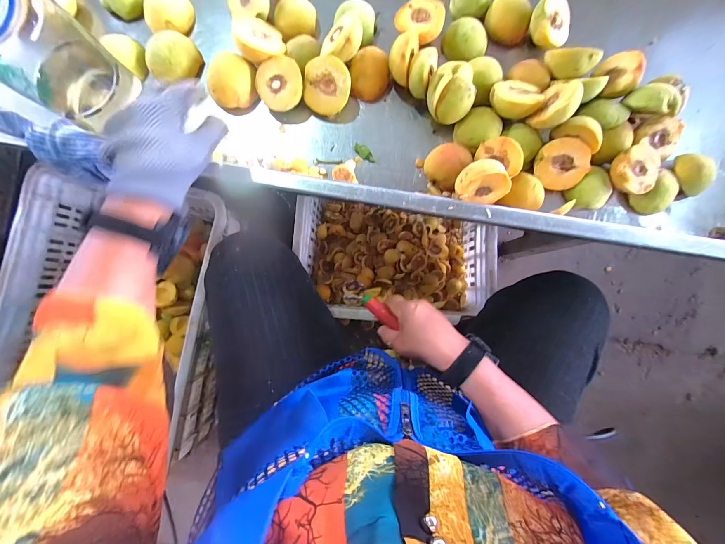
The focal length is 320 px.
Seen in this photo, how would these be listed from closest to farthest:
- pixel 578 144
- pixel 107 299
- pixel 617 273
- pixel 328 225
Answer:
1. pixel 107 299
2. pixel 578 144
3. pixel 328 225
4. pixel 617 273

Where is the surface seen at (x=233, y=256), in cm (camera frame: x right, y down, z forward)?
(-17.4, -2.0, 43.1)

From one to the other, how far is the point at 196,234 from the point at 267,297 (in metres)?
0.40

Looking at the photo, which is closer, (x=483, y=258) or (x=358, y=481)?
(x=358, y=481)

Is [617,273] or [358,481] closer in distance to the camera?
[358,481]

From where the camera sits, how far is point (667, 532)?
0.803 feet

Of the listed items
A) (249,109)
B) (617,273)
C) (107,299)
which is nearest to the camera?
(107,299)

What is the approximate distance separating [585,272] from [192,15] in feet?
3.05

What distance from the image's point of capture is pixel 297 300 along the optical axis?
0.45 meters

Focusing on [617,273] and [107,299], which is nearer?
[107,299]

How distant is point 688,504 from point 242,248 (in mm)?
1151

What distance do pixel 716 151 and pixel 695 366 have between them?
0.58 meters

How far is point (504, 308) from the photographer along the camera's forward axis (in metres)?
0.49

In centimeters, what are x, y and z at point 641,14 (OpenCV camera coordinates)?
(40.2, -37.1, 45.9)

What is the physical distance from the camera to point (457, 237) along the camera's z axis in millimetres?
657

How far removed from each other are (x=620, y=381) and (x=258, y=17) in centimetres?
105.7

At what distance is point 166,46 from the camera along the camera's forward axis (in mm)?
398

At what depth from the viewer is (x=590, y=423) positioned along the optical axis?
85.5 cm

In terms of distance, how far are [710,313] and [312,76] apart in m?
1.08

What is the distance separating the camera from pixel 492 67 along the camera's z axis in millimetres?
402

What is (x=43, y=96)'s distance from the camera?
352 millimetres

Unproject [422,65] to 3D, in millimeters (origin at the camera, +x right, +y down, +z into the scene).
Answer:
(71, -245, 379)

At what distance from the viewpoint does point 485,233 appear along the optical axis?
1.813 ft
